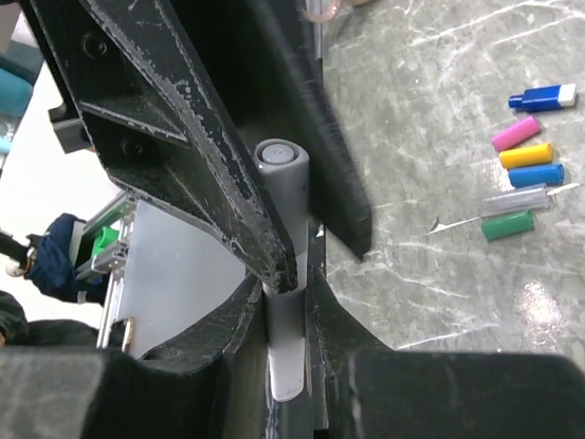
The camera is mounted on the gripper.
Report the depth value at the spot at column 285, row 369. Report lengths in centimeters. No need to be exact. 13 cm
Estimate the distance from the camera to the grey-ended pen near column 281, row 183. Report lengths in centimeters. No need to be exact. 9 cm
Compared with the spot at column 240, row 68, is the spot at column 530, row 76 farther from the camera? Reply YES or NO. YES
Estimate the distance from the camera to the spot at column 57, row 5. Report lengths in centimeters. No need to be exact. 11 cm
